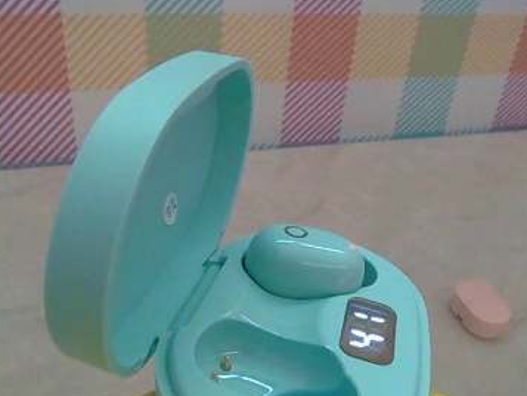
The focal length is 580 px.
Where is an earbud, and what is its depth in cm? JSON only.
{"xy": [294, 262], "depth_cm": 9.7}
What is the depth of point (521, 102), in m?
0.905
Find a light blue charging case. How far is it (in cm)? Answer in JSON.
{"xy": [275, 370], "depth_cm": 8.6}
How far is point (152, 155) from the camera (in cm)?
6.4
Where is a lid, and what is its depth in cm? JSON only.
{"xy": [98, 287], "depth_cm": 6.6}
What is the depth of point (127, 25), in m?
0.637
